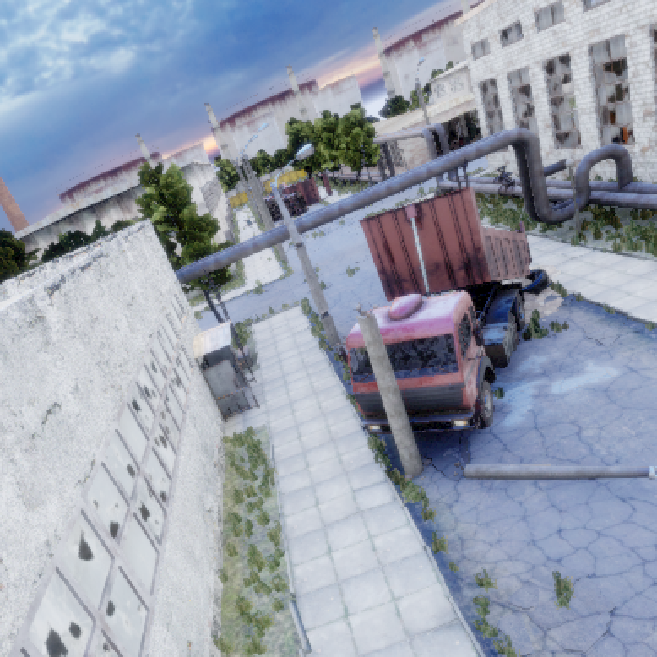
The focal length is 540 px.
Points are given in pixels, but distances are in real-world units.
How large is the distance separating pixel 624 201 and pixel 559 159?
1346 cm

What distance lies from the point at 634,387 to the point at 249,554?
10.7m

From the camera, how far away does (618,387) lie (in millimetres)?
14878

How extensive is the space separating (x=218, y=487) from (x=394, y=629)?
25.4ft

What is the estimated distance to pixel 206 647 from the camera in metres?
9.71

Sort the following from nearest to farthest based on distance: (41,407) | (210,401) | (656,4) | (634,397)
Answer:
(41,407)
(634,397)
(210,401)
(656,4)

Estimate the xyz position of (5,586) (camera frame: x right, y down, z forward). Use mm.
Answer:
(-3489, 2784, 5145)

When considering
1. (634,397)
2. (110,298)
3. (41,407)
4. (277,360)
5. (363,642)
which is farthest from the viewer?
(277,360)

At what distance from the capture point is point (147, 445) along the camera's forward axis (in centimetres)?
1147

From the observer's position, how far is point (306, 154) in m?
27.0

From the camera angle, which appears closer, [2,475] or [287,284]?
[2,475]

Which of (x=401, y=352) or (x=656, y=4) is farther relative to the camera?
(x=656, y=4)

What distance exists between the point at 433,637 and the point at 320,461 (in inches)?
286

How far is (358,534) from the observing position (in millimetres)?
12524

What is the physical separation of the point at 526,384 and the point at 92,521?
12.9 meters

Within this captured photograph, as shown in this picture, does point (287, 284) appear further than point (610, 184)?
Yes

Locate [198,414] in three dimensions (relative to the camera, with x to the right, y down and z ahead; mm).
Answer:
(-4333, 2895, 17214)

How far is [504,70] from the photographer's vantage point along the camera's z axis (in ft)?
134

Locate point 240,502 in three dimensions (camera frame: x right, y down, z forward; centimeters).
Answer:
(-263, 520, 1524)

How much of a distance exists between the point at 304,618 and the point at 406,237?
10527 mm

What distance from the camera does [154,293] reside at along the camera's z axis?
18267mm

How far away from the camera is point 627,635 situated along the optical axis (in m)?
8.47

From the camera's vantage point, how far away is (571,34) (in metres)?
33.2
